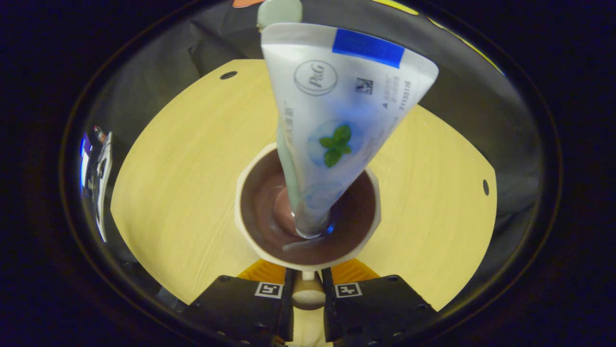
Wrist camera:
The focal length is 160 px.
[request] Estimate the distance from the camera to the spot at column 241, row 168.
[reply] 192 millimeters from the camera.
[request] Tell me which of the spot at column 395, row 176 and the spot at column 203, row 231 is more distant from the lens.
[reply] The spot at column 395, row 176 sits farther back.
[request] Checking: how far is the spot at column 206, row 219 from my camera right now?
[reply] Roughly 161 millimeters.
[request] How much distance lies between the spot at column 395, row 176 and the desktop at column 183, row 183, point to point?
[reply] I get 330 millimeters.
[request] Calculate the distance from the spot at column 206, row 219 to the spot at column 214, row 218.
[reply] Roughly 14 millimeters in a straight line.
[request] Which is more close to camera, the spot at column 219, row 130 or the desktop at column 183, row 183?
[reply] I'd say the desktop at column 183, row 183.
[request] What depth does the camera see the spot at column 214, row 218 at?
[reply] 163 millimeters or so.
